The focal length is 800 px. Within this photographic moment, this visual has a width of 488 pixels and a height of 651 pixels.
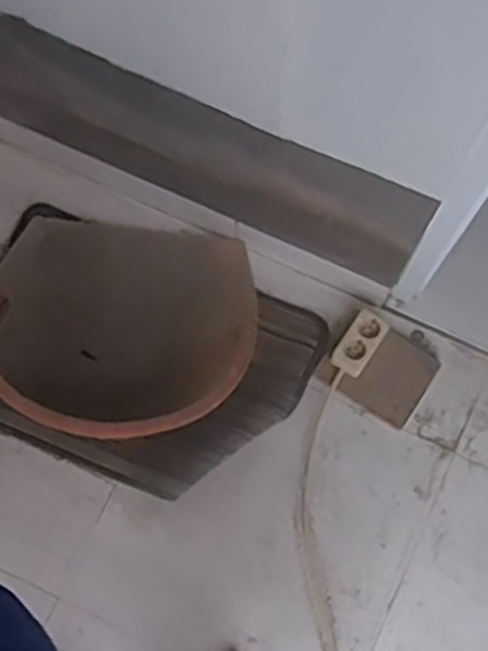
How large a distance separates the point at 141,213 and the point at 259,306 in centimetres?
27.7

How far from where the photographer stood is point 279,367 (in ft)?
4.341

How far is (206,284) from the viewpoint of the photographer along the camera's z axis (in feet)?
4.346

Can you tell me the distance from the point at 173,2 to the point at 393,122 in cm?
29.2

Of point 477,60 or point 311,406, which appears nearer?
point 477,60

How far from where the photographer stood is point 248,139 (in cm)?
106.2

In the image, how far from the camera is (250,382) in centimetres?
132.3

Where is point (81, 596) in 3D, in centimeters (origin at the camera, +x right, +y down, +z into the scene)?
(-26.1, 43.6, 125.5)

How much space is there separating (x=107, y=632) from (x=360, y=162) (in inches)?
31.78

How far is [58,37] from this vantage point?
106.3 centimetres

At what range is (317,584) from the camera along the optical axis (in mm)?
1247

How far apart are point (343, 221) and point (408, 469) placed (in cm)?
44.1

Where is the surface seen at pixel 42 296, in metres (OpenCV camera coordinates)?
(-0.333, -0.047, 1.328)

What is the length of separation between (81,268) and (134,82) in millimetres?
363

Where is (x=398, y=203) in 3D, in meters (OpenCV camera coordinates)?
(0.197, -0.155, 1.034)

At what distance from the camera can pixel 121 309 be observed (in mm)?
1338

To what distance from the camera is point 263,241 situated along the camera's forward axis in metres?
1.389

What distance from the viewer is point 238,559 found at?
126.1 cm

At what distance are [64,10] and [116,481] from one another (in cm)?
70.7

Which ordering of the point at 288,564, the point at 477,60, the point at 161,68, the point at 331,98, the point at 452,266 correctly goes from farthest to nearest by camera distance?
the point at 452,266
the point at 288,564
the point at 161,68
the point at 331,98
the point at 477,60

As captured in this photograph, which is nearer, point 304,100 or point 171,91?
point 304,100

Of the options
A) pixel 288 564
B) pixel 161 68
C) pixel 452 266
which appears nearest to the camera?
pixel 161 68

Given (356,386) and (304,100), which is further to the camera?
(356,386)
